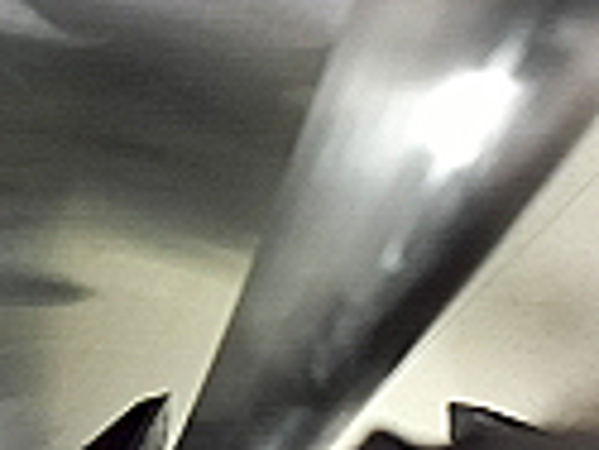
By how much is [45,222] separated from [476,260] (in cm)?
10.9

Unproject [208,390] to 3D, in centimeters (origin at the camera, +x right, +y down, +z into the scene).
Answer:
(-2.4, 4.4, 11.3)

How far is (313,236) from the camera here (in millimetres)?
81

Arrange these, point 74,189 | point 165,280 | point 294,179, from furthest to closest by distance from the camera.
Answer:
1. point 165,280
2. point 74,189
3. point 294,179

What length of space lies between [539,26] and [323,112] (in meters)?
0.04

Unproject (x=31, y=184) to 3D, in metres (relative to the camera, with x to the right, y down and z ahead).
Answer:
(-0.069, -0.011, 0.106)

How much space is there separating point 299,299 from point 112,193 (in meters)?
0.06

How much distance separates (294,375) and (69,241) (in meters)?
0.08

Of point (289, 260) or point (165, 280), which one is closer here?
point (289, 260)

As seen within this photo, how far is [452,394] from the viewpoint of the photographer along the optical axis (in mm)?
826

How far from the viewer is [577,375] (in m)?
0.79

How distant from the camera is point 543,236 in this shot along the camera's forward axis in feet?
2.44

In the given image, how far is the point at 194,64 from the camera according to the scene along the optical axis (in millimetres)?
92

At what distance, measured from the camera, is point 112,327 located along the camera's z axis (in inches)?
6.33

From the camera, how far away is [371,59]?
7.1cm

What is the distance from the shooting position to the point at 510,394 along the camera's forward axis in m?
0.82

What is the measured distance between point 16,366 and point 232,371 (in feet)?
0.35

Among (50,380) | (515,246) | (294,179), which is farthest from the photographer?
(515,246)

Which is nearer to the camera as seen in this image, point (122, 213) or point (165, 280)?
point (122, 213)

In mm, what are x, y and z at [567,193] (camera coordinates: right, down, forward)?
(419, -49, 723)

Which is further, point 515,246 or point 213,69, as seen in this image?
point 515,246

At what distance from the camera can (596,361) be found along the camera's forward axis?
778mm

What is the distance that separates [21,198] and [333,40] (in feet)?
0.29
